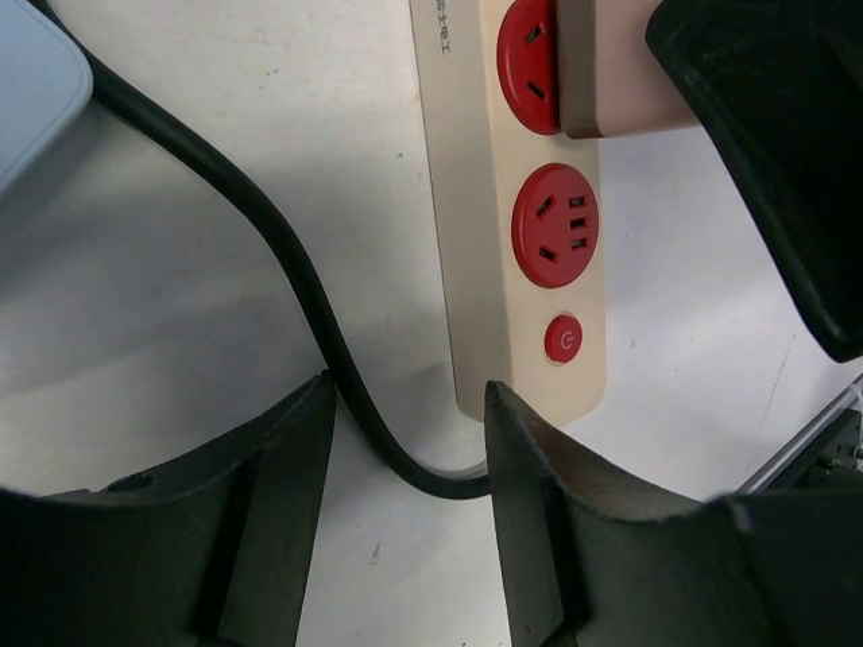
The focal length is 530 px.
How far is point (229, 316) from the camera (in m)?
0.134
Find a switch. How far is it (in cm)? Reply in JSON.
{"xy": [564, 339], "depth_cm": 16.5}
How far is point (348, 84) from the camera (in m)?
0.143
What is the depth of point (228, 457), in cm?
8.8
